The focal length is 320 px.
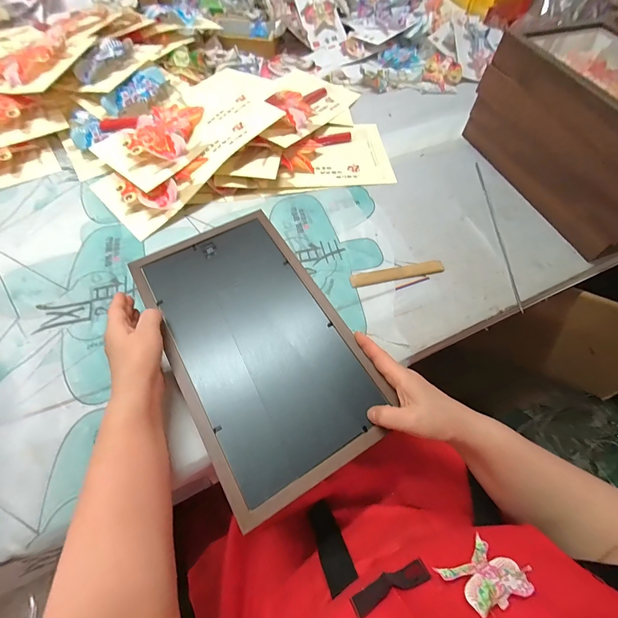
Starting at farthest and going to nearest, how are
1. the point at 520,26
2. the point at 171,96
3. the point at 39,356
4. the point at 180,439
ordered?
the point at 520,26 → the point at 171,96 → the point at 39,356 → the point at 180,439

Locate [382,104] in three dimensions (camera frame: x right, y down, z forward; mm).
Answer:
(165, -457, 724)

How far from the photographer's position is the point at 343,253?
50.4cm

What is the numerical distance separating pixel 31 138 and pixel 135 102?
0.200 m

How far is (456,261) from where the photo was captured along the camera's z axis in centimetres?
50.3

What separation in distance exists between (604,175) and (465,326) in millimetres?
278

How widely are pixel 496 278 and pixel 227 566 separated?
0.544 metres

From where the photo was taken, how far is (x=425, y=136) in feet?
2.267

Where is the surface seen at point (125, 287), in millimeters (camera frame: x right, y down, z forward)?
(-265, -31, 468)

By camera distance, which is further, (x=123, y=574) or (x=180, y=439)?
(x=180, y=439)

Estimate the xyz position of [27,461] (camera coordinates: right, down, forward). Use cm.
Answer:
(-31.0, 16.7, 35.6)

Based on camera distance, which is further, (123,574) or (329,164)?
(329,164)

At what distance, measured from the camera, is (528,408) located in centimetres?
107.8

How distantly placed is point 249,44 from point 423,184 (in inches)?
22.77

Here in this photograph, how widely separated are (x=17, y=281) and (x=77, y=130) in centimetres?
32.1

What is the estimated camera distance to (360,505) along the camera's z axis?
1.372 feet

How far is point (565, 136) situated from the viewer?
46.7cm

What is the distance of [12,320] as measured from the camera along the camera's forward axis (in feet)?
1.434

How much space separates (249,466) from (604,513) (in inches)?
12.91

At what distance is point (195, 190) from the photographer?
532 millimetres

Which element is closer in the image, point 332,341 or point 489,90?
point 332,341

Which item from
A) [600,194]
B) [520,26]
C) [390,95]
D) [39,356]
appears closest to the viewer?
[39,356]

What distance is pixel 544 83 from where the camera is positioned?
1.567ft
